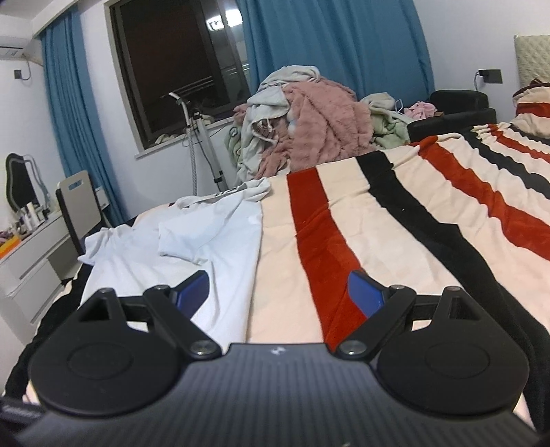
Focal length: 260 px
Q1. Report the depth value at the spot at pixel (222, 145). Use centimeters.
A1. 164.0

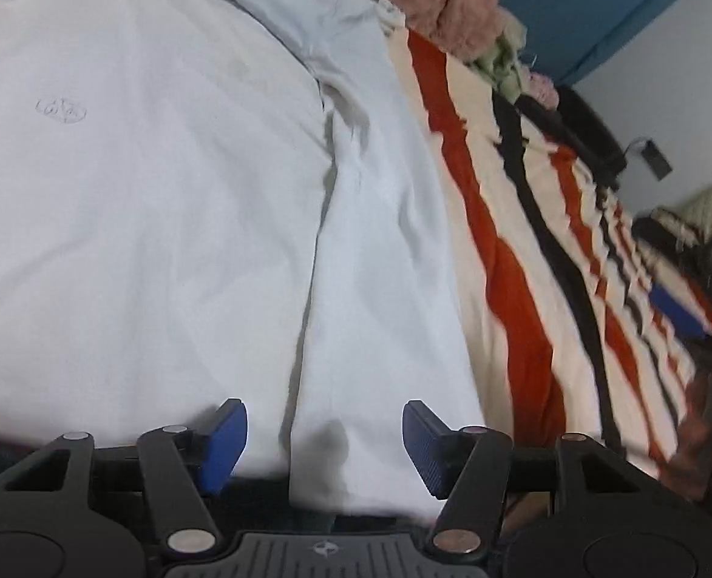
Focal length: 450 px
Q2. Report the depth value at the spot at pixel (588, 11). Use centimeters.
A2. 160.9

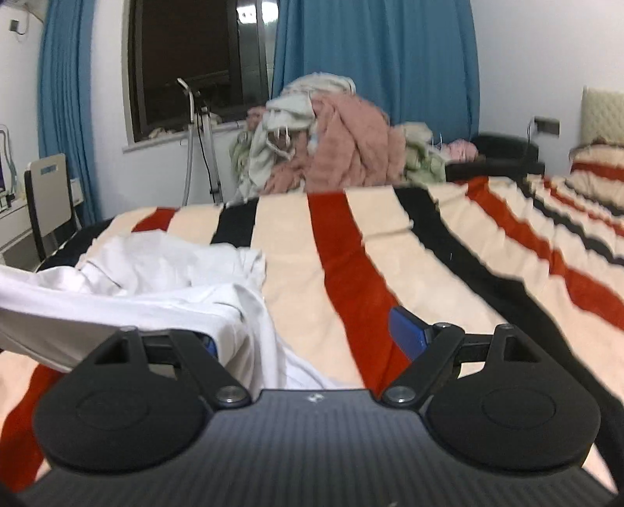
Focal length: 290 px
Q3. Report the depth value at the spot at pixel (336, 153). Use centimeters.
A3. 110.8

